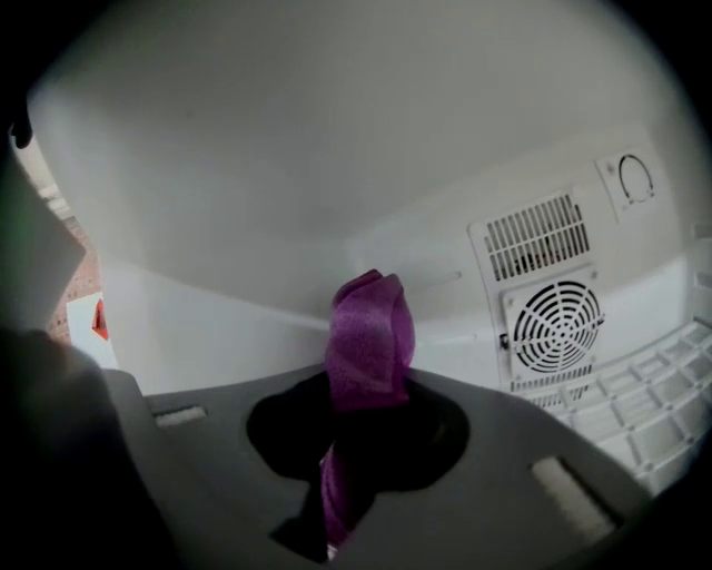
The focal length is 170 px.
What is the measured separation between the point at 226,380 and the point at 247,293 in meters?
0.056

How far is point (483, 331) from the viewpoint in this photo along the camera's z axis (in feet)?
0.379

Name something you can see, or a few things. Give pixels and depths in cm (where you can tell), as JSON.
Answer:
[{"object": "wire shelf", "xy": [656, 390]}, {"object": "round fan grille", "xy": [553, 323]}, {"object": "purple cloth", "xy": [371, 335], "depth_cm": 9.1}]

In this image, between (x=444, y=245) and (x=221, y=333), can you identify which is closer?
(x=221, y=333)

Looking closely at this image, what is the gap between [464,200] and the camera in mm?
104

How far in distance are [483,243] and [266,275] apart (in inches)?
6.24

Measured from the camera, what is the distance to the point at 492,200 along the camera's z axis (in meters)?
0.094

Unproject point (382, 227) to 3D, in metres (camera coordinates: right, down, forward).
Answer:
(0.018, -0.051, 0.146)

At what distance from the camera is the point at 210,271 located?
78mm

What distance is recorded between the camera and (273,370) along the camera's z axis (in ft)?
0.333

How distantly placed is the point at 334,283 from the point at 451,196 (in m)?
0.128

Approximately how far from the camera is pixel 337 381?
8.1 cm

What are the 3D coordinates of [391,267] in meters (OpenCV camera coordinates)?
(0.027, -0.015, 0.155)

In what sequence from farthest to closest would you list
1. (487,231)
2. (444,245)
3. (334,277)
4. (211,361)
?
1. (334,277)
2. (444,245)
3. (487,231)
4. (211,361)

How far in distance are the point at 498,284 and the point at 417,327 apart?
7.9 centimetres

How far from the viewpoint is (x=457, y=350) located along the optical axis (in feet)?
0.429

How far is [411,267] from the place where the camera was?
143 mm

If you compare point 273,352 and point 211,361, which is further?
point 273,352
